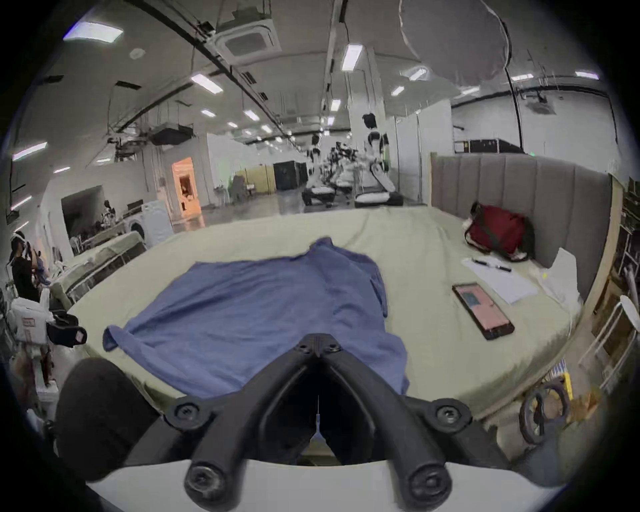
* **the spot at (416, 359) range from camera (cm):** 23
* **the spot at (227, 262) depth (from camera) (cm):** 60
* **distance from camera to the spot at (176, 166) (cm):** 566
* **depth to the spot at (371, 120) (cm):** 216
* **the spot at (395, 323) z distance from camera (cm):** 31
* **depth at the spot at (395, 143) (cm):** 364
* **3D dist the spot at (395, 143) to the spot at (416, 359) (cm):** 465
